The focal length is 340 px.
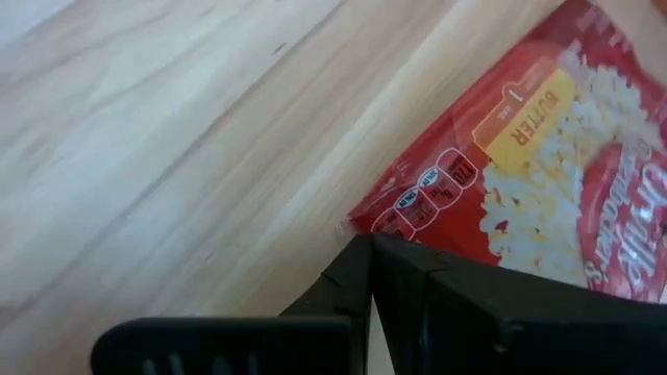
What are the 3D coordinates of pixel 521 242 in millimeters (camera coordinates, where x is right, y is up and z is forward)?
(60, -16, 108)

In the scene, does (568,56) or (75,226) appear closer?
(75,226)

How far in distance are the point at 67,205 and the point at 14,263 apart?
0.058 feet

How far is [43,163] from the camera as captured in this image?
87mm

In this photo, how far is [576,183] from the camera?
0.116 meters

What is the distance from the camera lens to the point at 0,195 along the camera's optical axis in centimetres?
8.4

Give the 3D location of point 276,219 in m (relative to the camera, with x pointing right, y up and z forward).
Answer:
(-0.018, -0.008, 0.102)

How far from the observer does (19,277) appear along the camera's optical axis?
8.4 centimetres

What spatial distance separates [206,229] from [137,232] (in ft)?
0.059

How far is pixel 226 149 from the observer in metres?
0.099

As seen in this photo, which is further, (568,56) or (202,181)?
(568,56)

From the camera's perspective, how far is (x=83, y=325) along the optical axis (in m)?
0.087

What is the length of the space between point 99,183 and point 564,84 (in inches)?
6.01

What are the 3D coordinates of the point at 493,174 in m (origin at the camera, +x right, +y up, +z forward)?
(0.051, 0.006, 0.108)

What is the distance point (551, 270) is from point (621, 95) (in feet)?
0.243

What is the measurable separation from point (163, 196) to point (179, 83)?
3.3 cm

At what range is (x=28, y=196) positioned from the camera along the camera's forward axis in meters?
0.086

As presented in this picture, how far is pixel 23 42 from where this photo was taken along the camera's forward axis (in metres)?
0.089

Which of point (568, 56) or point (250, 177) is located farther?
point (568, 56)

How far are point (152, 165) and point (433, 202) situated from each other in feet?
0.271

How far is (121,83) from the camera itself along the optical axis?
94mm
